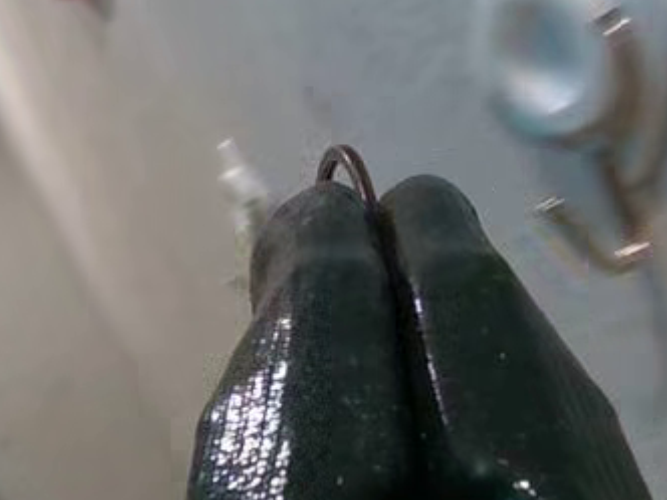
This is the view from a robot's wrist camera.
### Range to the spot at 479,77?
15.5 cm

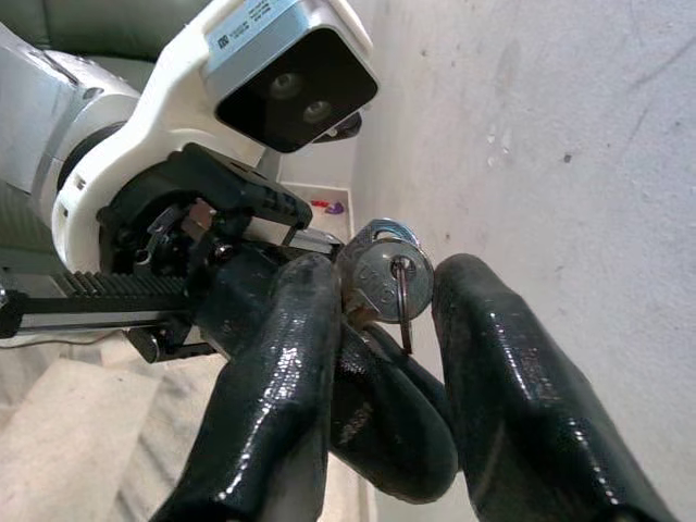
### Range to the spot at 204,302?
11.8 cm

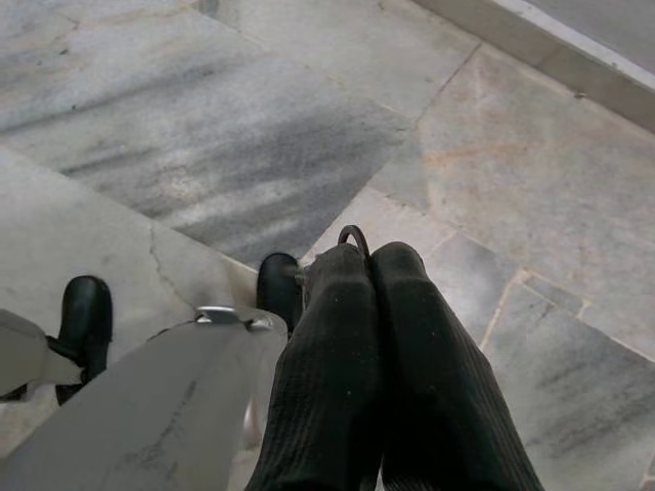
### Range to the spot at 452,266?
62.7 cm

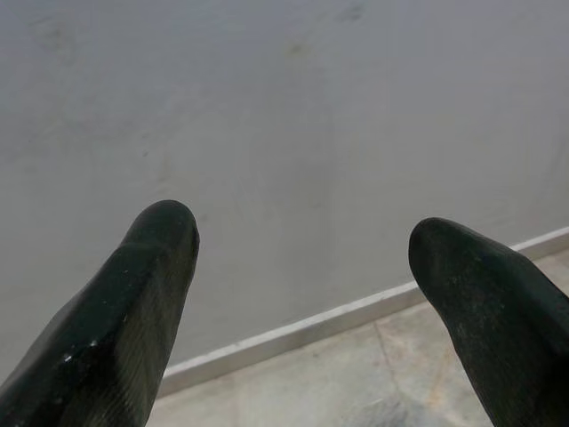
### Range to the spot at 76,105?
38.5 cm

